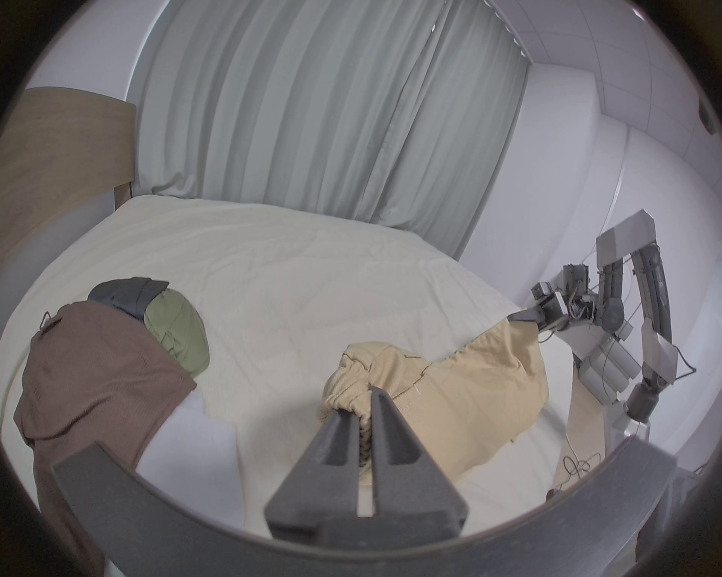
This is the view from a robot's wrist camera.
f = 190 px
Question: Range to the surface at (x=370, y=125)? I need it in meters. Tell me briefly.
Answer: Seen from the camera, the surface at (x=370, y=125) lies at a depth of 0.979 m.

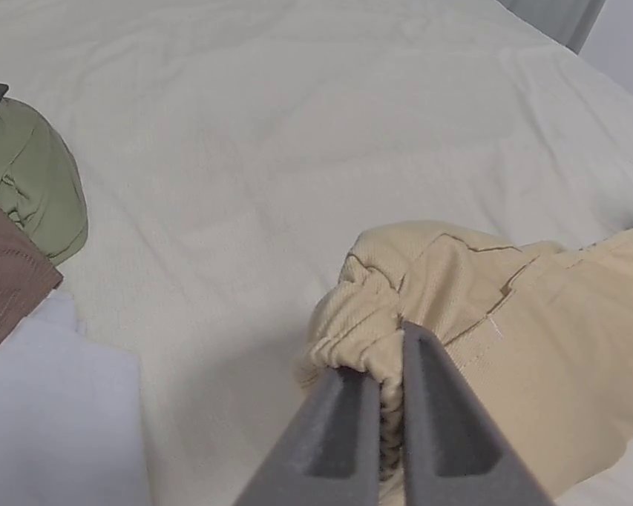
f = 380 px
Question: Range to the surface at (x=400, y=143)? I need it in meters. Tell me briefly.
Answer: Seen from the camera, the surface at (x=400, y=143) lies at a depth of 0.415 m.

